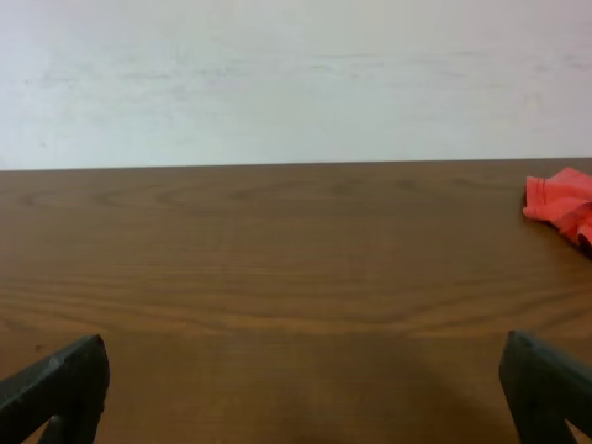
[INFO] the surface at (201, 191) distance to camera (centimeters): 55
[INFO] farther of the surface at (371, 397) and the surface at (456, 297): surface at (456, 297)
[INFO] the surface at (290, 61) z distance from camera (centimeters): 55
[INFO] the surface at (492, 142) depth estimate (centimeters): 59
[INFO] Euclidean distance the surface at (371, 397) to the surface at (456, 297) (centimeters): 13
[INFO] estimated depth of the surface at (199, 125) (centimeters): 60
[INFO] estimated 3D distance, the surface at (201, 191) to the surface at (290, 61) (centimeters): 22
